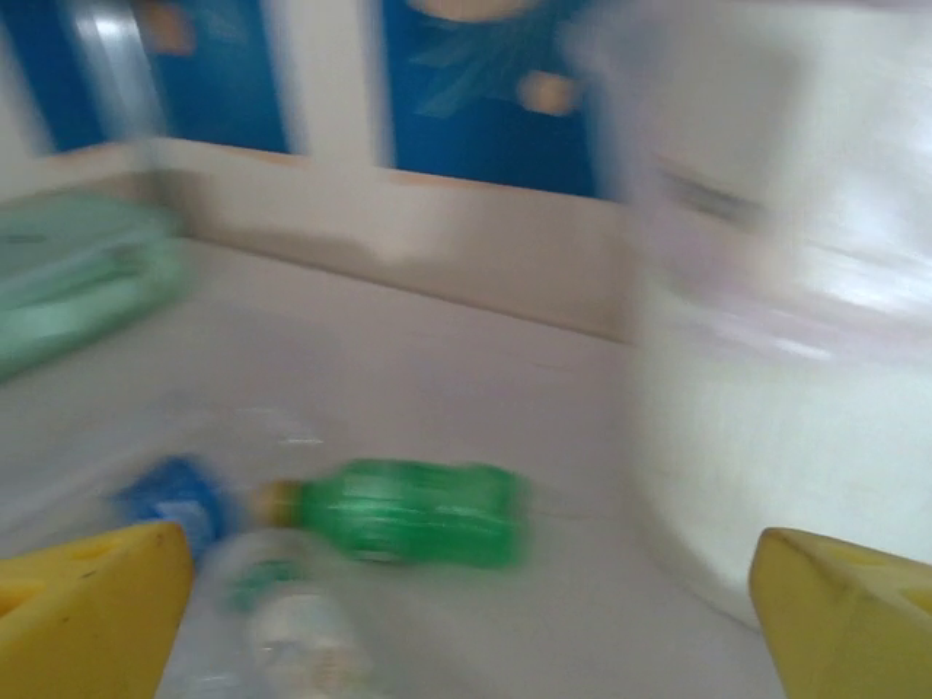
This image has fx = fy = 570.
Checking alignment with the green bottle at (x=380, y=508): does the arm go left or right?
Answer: Left.
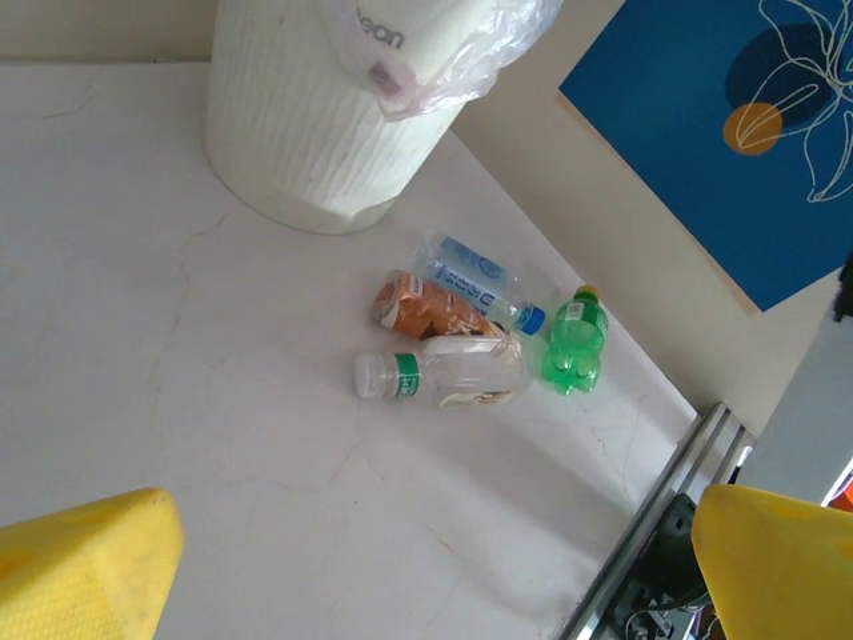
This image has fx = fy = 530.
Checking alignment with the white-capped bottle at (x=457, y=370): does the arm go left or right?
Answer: Right.
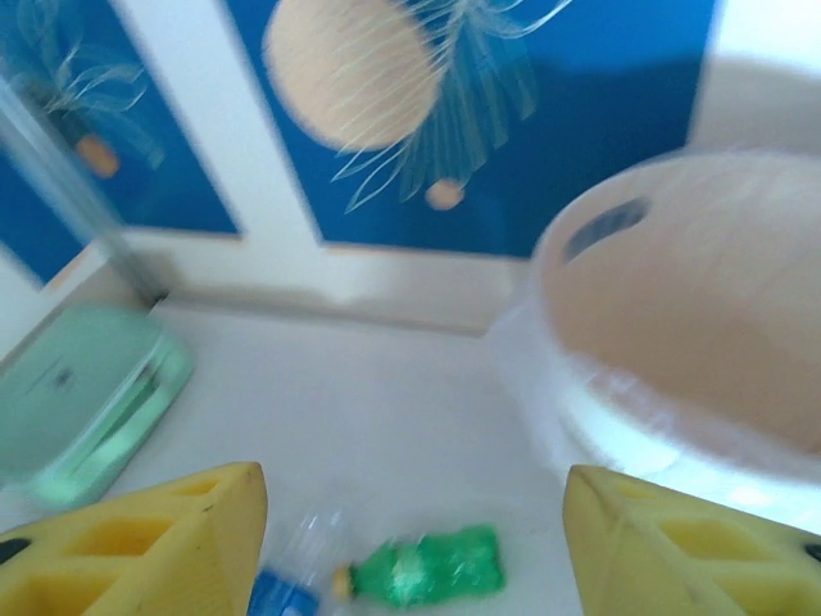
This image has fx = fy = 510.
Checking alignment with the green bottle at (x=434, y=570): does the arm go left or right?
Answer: Right.
